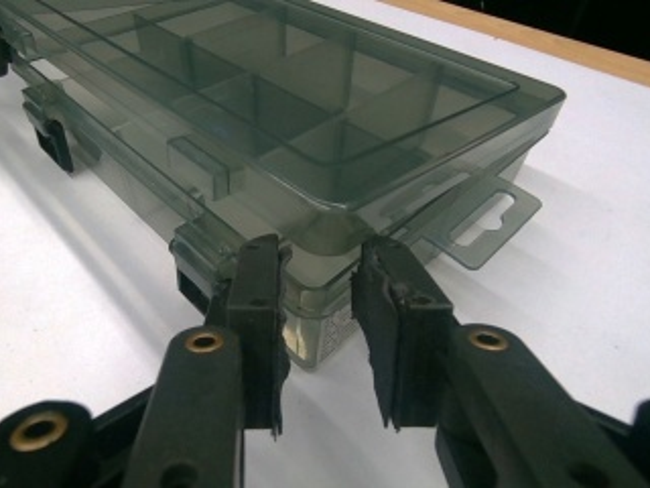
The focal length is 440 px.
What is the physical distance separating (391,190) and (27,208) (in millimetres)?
157

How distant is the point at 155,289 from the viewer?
149 millimetres

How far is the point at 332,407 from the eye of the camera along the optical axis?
4.91 inches

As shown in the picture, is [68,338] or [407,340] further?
[68,338]

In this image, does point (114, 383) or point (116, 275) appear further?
point (116, 275)

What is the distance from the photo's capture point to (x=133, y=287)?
0.487 ft

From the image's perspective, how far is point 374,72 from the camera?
209mm

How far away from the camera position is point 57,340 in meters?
0.132

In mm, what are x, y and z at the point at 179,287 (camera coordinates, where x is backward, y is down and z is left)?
(-139, 14, 47)

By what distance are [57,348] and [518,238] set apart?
0.557 ft

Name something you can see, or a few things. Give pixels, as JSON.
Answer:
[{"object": "box", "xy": [291, 92]}]

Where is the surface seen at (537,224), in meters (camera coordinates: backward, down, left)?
(-0.187, -0.008, -0.085)

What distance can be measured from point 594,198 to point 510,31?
0.254 meters

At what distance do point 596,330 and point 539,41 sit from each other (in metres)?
0.310

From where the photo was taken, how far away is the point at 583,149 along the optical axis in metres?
0.230

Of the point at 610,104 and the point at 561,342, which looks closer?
the point at 561,342

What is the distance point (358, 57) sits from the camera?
0.697 feet

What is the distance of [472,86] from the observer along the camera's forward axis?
183 mm
